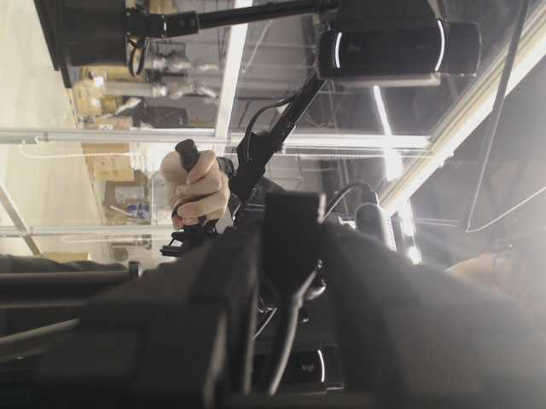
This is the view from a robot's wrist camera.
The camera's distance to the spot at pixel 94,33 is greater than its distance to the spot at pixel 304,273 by 58.8 centimetres.
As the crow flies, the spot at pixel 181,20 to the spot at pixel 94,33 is 13.2 centimetres.
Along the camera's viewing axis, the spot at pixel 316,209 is 15.3 centimetres out.
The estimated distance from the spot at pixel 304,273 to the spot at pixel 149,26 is 65.9 centimetres.
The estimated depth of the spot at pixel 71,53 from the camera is 75.1 centimetres.
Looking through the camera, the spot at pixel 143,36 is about 74.5 centimetres away.
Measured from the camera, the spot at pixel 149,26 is 73.7 centimetres away.
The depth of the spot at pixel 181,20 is 70.0 centimetres.
